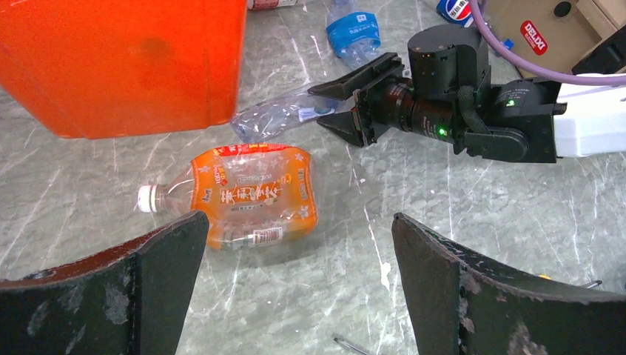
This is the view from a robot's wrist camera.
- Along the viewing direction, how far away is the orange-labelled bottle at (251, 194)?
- about 14.5 inches
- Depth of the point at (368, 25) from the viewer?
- about 21.5 inches
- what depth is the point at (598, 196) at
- about 21.9 inches
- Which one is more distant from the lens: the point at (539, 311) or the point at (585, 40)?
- the point at (585, 40)
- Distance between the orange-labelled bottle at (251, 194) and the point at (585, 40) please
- about 23.3 inches
